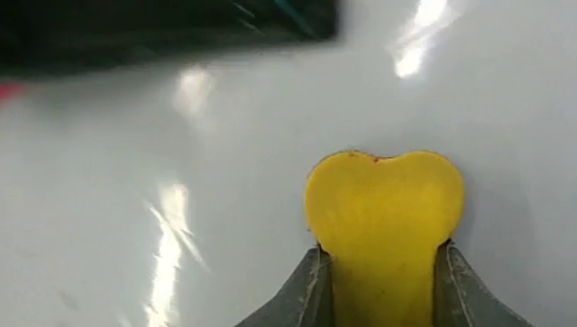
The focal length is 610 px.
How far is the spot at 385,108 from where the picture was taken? Approx. 15.6 cm
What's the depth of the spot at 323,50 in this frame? Approx. 15.8 cm
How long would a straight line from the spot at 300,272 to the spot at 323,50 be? Approx. 6.2 cm
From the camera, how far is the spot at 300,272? Approx. 12.4 cm
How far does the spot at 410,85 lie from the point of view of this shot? Approx. 15.5 cm
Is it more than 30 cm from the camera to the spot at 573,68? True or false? False
